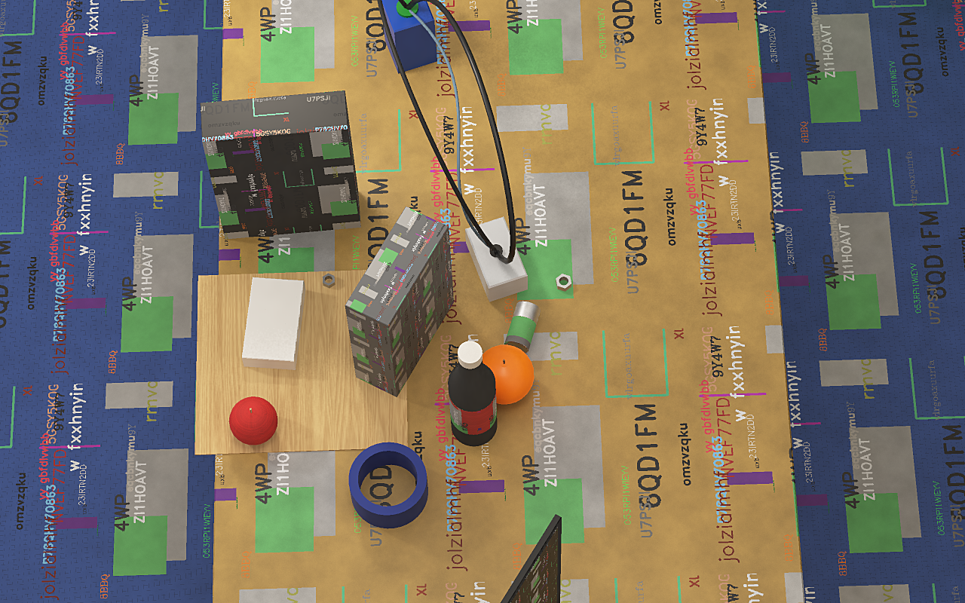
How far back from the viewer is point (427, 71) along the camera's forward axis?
12.293ft

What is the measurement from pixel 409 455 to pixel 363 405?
12.0cm

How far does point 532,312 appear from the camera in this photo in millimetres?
3551

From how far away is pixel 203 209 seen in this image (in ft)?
15.236

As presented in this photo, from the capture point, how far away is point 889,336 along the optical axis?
4515 millimetres

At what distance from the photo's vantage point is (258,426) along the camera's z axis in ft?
11.363

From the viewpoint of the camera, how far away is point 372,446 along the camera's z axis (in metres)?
3.455

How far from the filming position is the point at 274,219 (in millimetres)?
3601

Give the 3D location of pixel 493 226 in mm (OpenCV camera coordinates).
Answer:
(15, -100, 3590)

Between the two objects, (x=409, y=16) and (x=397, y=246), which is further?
(x=409, y=16)

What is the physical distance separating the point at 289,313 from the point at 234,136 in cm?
28.2

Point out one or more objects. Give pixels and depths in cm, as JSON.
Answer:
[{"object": "battery", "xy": [522, 325], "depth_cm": 354.1}]

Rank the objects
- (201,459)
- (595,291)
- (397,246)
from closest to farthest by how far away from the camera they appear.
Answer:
(397,246)
(595,291)
(201,459)

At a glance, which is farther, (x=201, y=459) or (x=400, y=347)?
(x=201, y=459)

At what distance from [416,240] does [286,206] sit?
0.262m

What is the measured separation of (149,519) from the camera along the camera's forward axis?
4401 mm

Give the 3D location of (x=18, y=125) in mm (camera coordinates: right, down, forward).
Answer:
(-811, -308, 4722)

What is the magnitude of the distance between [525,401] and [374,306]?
29.4cm
